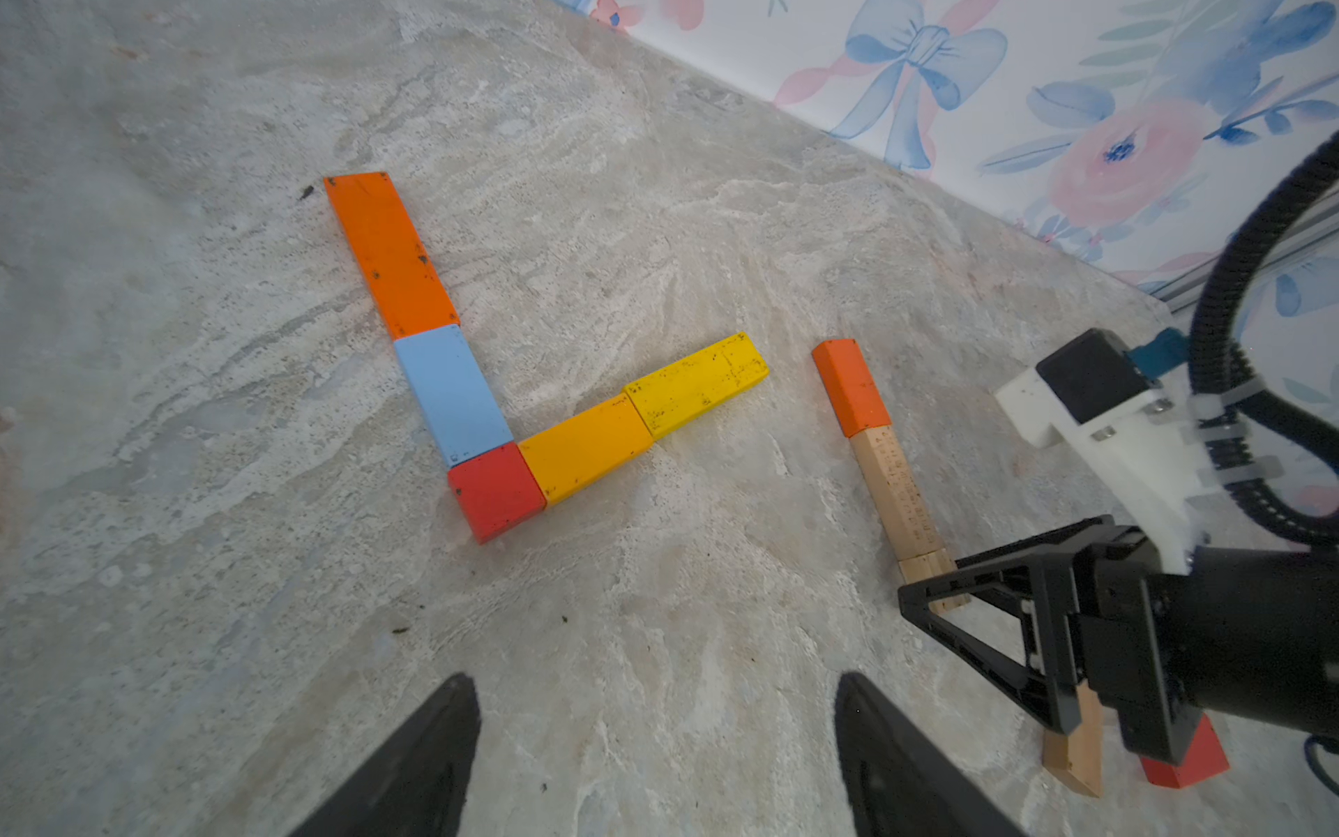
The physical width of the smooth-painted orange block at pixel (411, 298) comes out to 1.1 inches.
